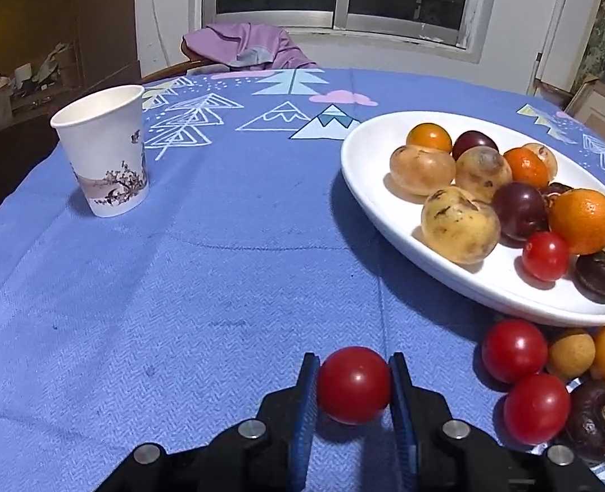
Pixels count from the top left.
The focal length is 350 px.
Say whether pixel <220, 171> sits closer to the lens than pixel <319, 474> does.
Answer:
No.
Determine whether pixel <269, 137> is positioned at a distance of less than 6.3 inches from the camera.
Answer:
No.
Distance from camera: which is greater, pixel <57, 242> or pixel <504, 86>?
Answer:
pixel <504, 86>
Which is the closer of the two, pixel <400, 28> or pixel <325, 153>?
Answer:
pixel <325, 153>
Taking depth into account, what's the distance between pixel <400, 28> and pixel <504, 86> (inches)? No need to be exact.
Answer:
20
